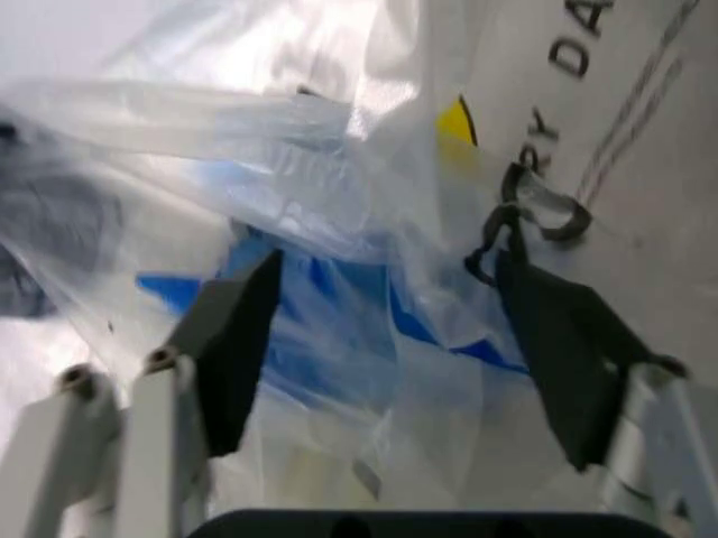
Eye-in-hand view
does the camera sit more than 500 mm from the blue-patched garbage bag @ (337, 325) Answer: No.
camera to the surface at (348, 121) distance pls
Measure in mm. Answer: Around 174 mm.
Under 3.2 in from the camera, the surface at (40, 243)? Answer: No.
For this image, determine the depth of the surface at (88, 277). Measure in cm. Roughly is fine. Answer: Around 17 cm.
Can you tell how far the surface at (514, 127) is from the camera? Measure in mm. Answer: Around 185 mm.
